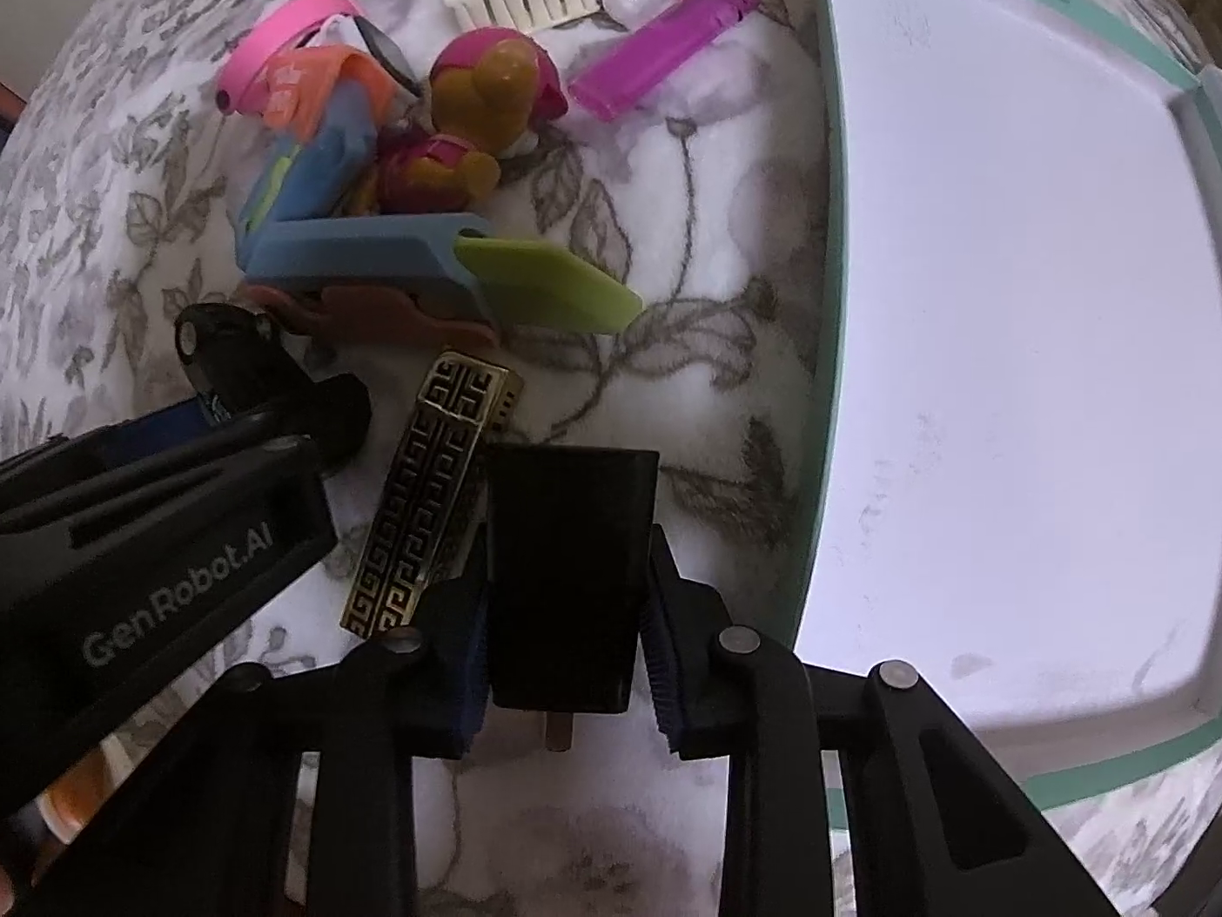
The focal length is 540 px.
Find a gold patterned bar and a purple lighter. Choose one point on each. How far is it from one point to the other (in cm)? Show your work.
Gold patterned bar: pixel (415, 541), depth ≈ 12.4 cm
Purple lighter: pixel (608, 89), depth ≈ 14.2 cm
Difference across the image ≈ 13.7 cm
Depth difference = 14.2 − 12.4 = 1.8 cm
Distance = √(difference across the image² + depth difference²) = √(13.7² + 1.8²) = 13.8 cm
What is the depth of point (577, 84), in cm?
14.4
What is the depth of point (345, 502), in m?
0.146
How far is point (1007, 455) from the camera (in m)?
0.107
